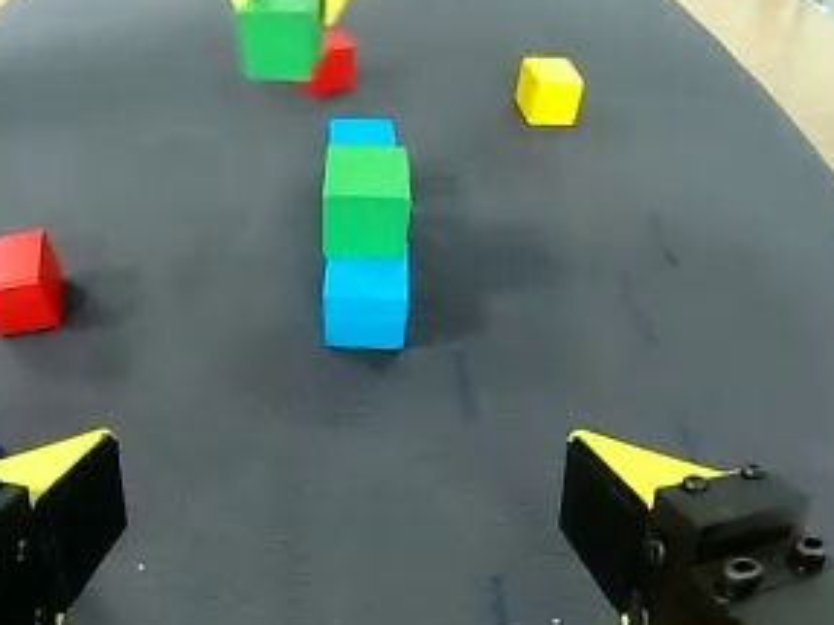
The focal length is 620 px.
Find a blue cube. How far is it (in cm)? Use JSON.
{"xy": [367, 292], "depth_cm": 21.6}
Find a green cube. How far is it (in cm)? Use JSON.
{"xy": [367, 175], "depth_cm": 21.5}
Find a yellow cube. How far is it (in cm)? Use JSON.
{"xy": [550, 94], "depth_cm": 34.3}
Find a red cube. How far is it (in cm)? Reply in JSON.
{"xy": [18, 274], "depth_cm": 21.2}
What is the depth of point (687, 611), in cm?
5.8
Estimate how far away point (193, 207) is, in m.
0.291
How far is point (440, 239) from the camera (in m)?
0.279
